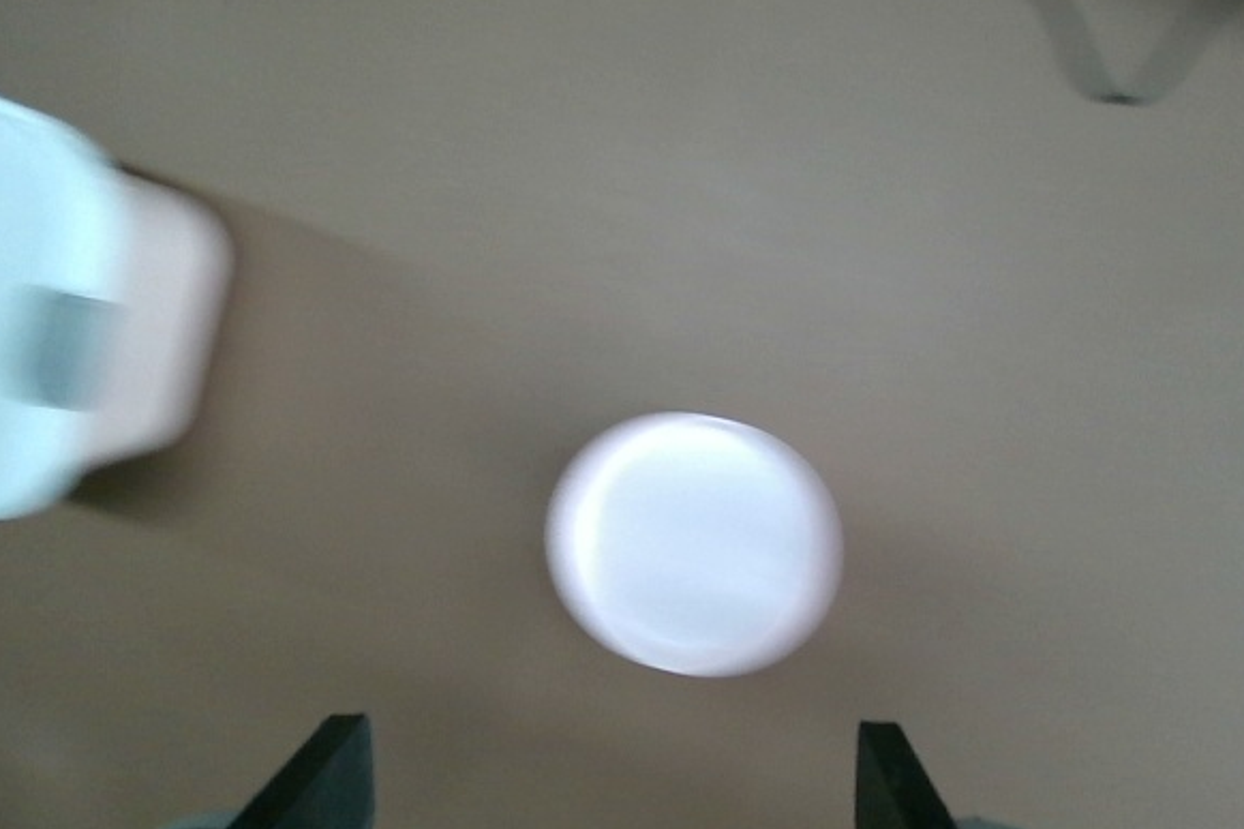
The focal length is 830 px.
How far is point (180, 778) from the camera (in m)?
0.660
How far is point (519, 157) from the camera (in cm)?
57.9
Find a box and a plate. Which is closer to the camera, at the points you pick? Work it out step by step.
Box: pixel (73, 330), depth ≈ 45.8 cm
Plate: pixel (694, 543), depth ≈ 59.4 cm
Depths: 45.8 < 59.4
Closer to the camera: box
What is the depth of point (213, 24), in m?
0.588
